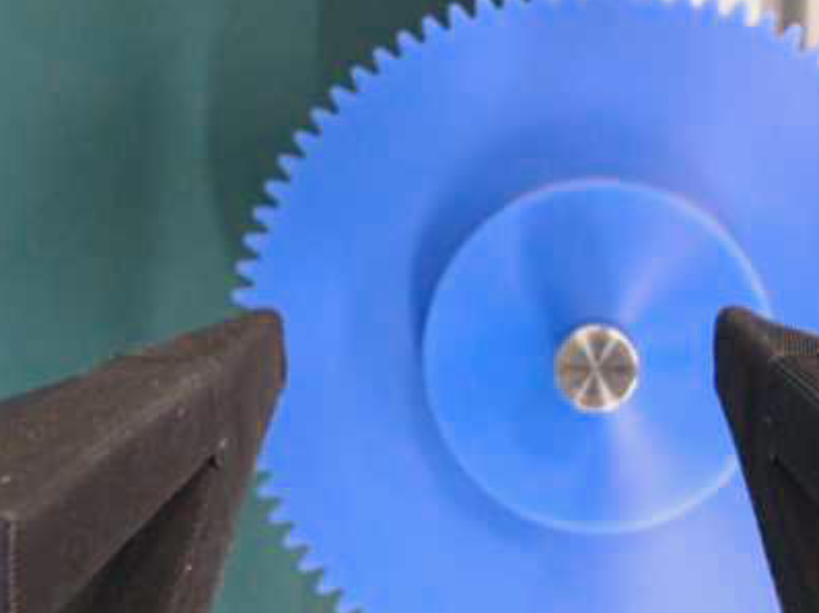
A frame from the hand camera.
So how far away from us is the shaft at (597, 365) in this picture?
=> roughly 19.2 cm
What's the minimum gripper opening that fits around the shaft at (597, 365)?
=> roughly 1.2 cm
